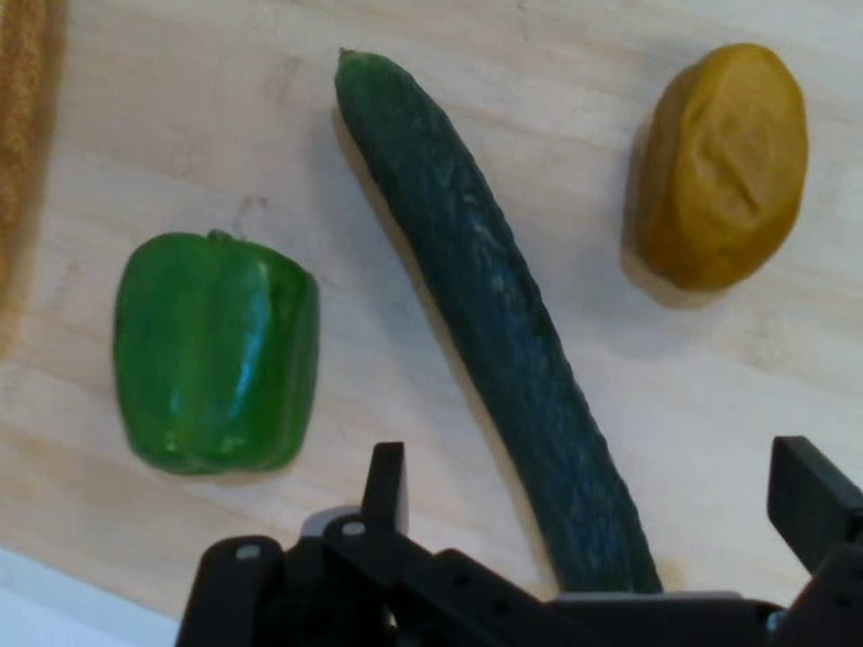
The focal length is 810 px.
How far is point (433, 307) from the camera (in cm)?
34.5
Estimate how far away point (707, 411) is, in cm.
32.4
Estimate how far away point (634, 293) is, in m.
0.336
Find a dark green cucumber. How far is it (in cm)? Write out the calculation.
Pixel: (433, 185)
Edge pixels: (455, 343), (542, 302)
Size in the image = sqrt((542 - 455)^2 + (343 - 302)^2) = 96 px
True size: about 3.6 cm
Depth = focal length * true size / size in the image = 810 * 3.6 / 96 = 30.4 cm
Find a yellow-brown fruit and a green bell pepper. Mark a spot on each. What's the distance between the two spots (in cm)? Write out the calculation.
Yellow-brown fruit: at (723, 167), depth: about 27.8 cm
Green bell pepper: at (217, 324), depth: about 28.3 cm
Gap across the image: about 18.1 cm
Depth gap = 28.3 - 27.8 = 0.5 cm
Total distance = sqrt(gap across the image^2 + depth gap^2) = sqrt(18.1^2 + 0.5^2) = 18.1 cm
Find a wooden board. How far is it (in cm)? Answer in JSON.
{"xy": [193, 121], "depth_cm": 37.0}
